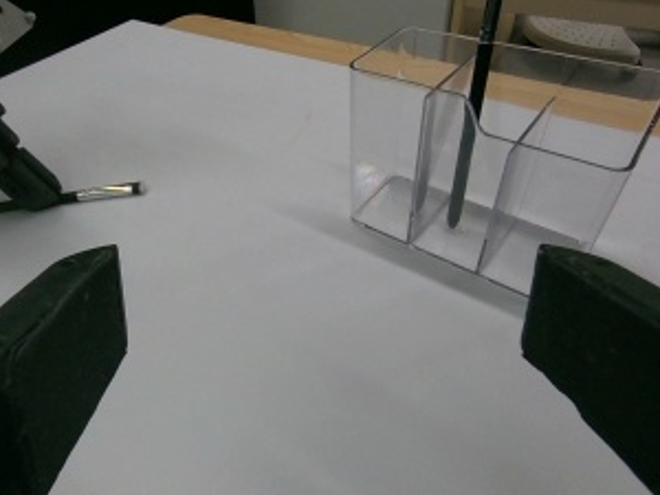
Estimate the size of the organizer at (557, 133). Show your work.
Physical size ~ 12.3 cm
Opposite edges: (352, 140), (621, 187)
Size in pixels = sqrt((621 - 352)**2 + (187 - 140)**2) = 273 px
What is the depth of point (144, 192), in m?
0.344
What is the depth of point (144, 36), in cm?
58.1
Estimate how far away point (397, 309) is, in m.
0.248
